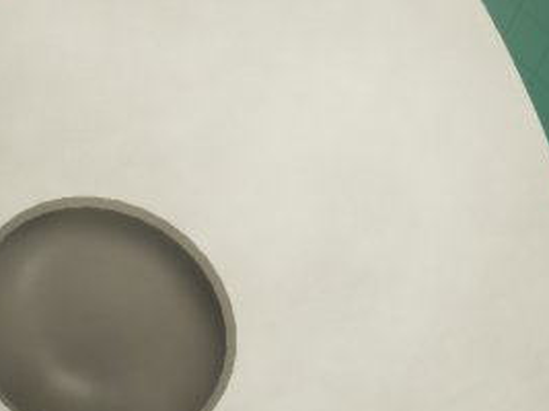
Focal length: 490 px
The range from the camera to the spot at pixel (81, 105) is 6 inches.
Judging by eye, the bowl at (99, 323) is 6 inches from the camera.
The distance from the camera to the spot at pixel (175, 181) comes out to 6 inches.
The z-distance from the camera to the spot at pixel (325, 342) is 7 inches.
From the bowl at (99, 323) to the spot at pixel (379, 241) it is 4 inches.
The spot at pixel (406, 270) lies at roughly 6 inches from the camera.
